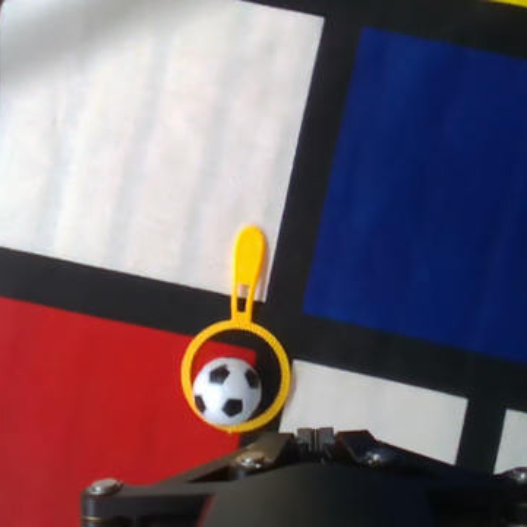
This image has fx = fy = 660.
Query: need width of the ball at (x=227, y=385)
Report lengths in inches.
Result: Approximately 1.3 in.
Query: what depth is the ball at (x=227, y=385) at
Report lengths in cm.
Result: Approximately 33.2 cm.
